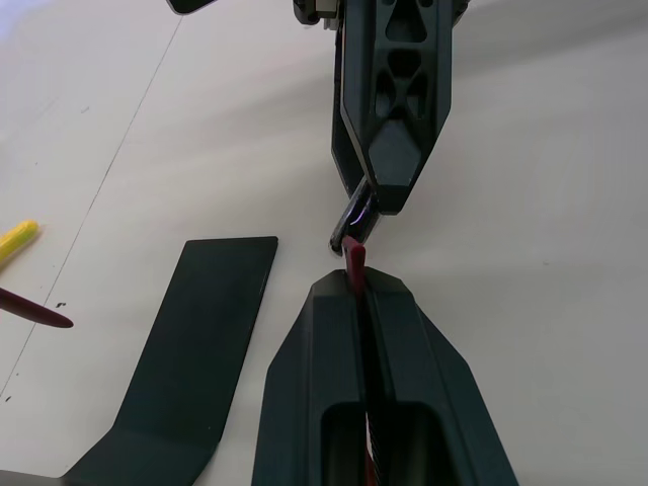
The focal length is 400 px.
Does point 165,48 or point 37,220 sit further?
point 165,48

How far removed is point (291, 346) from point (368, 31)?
78mm

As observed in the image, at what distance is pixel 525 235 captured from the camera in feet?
0.508

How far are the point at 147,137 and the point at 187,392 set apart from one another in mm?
226

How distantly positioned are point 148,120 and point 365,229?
0.288 metres

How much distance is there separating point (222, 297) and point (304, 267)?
0.146 ft

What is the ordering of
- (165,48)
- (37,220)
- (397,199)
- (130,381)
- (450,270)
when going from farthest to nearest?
(165,48) → (37,220) → (130,381) → (450,270) → (397,199)

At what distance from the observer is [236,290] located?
0.197 meters

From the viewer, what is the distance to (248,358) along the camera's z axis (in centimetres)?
17.7

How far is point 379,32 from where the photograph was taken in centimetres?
9.6

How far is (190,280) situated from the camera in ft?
0.694

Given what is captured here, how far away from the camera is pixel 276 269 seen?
0.196 meters

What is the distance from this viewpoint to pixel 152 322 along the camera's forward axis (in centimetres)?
21.0

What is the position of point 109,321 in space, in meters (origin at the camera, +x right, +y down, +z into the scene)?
(-0.118, 0.044, 0.222)

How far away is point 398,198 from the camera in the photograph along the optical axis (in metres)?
0.102

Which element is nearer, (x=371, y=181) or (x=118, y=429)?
(x=371, y=181)

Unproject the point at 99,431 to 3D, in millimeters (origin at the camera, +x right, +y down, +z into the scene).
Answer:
(-103, 88, 184)

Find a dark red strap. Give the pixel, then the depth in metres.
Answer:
(353,259), 0.092 metres
